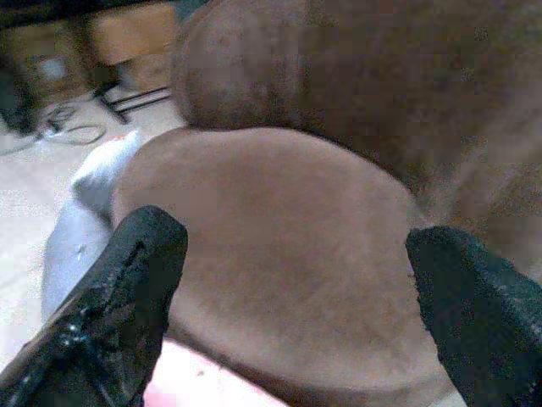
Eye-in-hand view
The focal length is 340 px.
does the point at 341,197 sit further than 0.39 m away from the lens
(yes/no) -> Yes.
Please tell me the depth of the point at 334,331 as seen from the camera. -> 44.4 cm.
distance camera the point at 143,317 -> 7.0 cm.
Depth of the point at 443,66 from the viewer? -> 60.7 cm.
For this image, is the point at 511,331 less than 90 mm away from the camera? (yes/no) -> Yes.
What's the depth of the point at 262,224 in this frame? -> 56.3 cm.
